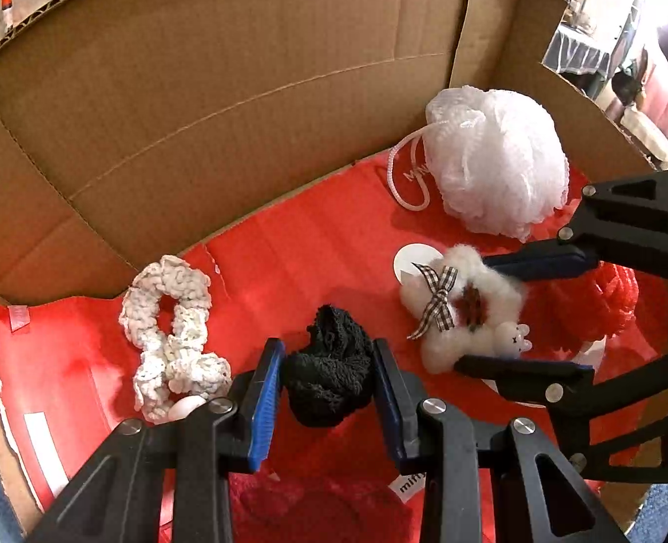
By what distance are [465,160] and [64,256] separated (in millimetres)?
187

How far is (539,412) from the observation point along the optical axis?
0.379 ft

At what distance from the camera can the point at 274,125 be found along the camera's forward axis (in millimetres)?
120

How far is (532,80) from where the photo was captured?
0.506 ft

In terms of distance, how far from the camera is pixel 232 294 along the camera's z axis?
0.14 meters

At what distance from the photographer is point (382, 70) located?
0.411 feet

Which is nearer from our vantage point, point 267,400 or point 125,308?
point 267,400

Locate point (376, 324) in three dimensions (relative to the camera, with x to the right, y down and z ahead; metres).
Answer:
(0.019, 0.024, 0.135)

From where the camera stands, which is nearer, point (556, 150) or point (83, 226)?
point (83, 226)

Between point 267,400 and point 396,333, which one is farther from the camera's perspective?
point 396,333

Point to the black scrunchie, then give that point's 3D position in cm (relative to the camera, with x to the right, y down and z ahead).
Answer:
(327, 375), at (-0.2, 3.4, 9.7)

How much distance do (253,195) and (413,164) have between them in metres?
0.10

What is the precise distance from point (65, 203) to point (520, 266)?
18.9 cm

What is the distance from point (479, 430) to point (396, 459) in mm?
25

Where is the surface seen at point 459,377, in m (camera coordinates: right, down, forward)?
(0.057, 0.048, 0.124)

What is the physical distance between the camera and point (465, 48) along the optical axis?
0.14m

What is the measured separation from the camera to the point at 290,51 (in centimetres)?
9.3

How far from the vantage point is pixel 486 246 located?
0.518 ft
